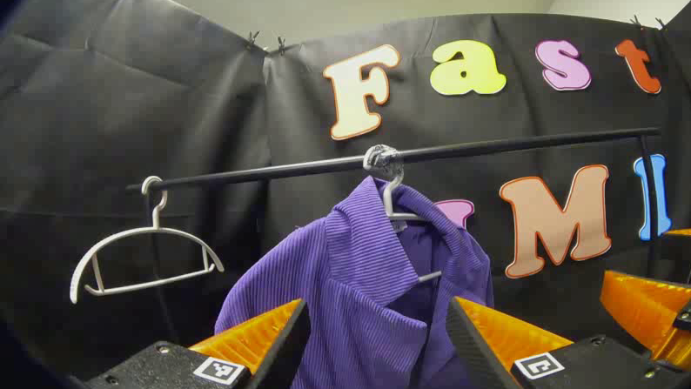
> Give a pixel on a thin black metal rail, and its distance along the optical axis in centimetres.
column 429, row 157, 32 cm
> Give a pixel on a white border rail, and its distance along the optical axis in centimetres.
I'd need a view that shows the white border rail, and this one doesn't.
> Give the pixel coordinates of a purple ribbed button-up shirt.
column 358, row 327
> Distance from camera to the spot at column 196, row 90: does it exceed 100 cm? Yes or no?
No.
